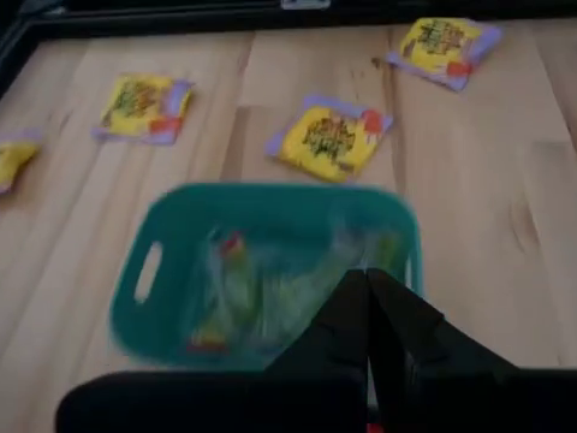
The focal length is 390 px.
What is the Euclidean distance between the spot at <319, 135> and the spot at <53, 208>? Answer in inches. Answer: 8.6
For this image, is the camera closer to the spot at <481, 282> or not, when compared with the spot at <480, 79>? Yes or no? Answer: Yes.
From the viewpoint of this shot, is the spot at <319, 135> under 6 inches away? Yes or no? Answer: No.
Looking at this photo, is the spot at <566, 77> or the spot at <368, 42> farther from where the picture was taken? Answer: spot at <368, 42>
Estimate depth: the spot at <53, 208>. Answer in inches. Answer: 12.8
